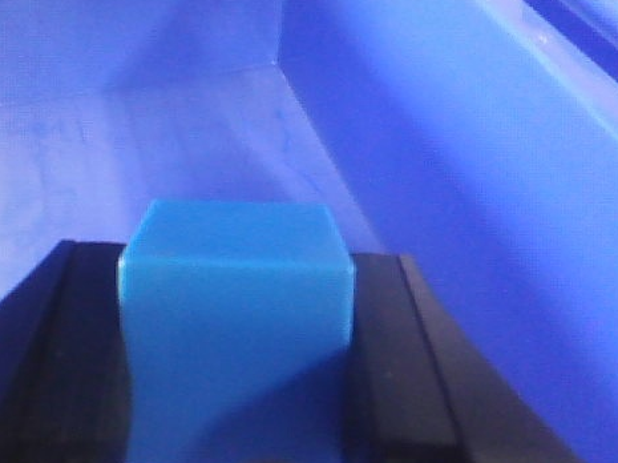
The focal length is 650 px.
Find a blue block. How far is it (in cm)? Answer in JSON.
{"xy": [235, 289], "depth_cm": 9.0}
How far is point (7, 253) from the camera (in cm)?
36.9
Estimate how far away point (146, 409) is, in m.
0.097
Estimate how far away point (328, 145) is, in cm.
41.9
